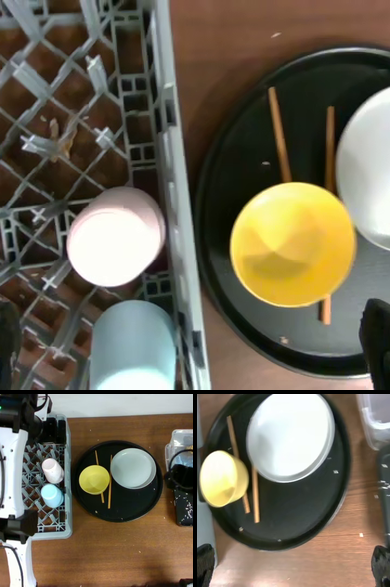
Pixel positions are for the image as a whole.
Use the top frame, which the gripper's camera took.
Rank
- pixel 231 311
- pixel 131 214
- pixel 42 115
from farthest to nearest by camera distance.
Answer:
pixel 231 311 → pixel 42 115 → pixel 131 214

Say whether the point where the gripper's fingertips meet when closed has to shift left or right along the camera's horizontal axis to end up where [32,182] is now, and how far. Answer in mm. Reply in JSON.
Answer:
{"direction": "left", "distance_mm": 151}

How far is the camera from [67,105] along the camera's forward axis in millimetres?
340

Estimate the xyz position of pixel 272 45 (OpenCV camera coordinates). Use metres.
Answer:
(0.083, -0.160, 0.375)

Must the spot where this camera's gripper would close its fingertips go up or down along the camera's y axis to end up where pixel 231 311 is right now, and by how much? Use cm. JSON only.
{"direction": "down", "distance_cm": 8.9}

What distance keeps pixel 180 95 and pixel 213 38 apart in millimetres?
70

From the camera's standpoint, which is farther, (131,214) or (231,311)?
(231,311)

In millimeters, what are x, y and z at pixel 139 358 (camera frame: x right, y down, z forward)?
(-39, 115, 246)

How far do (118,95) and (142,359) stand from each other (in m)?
0.234

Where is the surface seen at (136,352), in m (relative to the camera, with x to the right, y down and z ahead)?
(-0.042, 0.112, 0.250)

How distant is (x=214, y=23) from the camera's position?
1.195ft

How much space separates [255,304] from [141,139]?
21.3 centimetres

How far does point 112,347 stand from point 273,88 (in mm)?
288

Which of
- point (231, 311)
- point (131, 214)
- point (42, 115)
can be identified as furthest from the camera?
point (231, 311)

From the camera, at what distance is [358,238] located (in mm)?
398

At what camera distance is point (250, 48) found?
14.63 inches

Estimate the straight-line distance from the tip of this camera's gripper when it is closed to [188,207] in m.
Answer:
0.173

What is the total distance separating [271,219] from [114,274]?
0.191 m

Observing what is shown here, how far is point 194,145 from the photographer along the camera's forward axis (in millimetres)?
364

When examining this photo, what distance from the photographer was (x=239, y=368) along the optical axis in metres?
0.389

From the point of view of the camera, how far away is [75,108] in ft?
1.120

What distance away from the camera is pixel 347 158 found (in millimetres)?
384

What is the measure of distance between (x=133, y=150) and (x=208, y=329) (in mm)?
206

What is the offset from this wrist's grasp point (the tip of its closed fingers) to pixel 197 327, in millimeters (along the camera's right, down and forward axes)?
(3, 69, 176)

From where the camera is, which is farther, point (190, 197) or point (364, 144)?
point (364, 144)

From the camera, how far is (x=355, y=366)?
39.5cm

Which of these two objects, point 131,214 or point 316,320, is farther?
point 316,320
